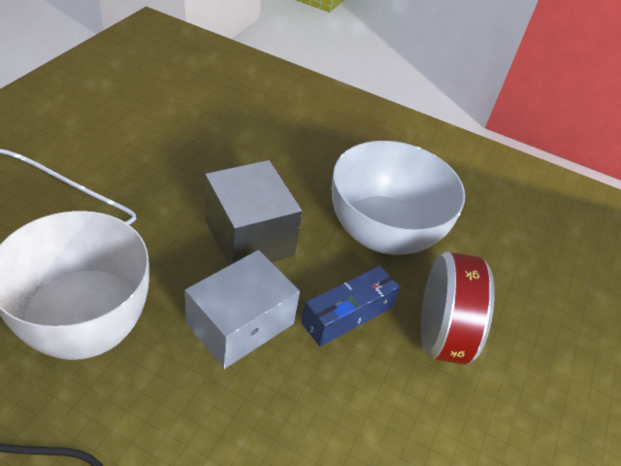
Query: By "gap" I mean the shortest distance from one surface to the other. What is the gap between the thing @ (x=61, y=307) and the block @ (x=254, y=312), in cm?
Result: 2.7 cm.
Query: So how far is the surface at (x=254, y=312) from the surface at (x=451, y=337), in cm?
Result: 14.5 cm.
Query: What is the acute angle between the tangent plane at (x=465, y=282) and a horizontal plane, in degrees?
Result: 13°.
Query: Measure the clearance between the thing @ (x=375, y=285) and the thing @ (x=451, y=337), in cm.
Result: 2.4 cm.
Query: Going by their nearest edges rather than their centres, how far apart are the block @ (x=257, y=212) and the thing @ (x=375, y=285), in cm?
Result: 6.4 cm.
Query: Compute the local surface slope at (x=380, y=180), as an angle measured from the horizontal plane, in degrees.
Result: 56°.
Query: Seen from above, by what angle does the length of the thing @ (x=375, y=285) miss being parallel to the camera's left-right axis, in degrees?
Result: 35°.
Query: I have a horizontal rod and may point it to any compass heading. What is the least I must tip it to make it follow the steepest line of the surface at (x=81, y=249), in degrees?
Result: 75°.
